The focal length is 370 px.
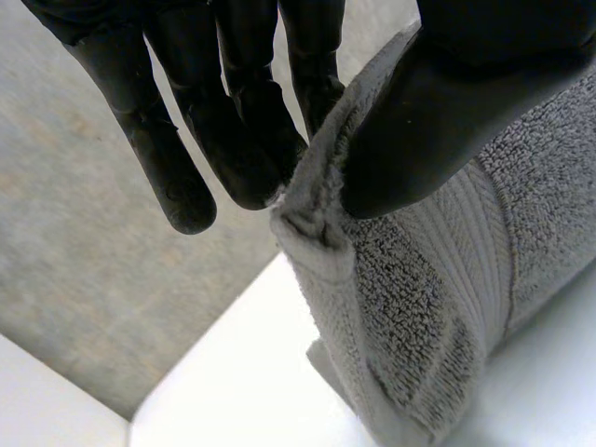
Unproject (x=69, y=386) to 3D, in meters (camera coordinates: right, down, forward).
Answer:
(-0.380, 0.264, 0.599)

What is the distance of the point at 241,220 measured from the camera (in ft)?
2.332

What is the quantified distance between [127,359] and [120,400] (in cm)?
7.3

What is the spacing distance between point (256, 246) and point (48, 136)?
0.395 metres

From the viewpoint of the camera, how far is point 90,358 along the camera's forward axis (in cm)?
62.3

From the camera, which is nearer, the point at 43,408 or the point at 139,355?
the point at 43,408

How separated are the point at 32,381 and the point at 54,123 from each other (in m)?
0.402

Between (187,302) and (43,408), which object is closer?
(43,408)

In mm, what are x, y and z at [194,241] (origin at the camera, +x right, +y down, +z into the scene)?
(-194, 28, 679)

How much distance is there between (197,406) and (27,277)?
13.58 inches

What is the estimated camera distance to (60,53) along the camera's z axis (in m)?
0.586

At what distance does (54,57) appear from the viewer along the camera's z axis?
1.910ft

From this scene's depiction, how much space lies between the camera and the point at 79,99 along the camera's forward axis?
1.964 ft

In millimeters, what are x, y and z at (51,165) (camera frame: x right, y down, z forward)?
(-401, -100, 588)

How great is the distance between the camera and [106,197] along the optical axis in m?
0.621

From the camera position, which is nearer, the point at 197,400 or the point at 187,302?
the point at 197,400

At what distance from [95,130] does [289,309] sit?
438mm

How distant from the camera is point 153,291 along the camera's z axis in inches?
25.85

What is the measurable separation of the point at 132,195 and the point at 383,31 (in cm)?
63.6

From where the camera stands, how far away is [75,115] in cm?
59.7

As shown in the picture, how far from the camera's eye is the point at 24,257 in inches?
22.83
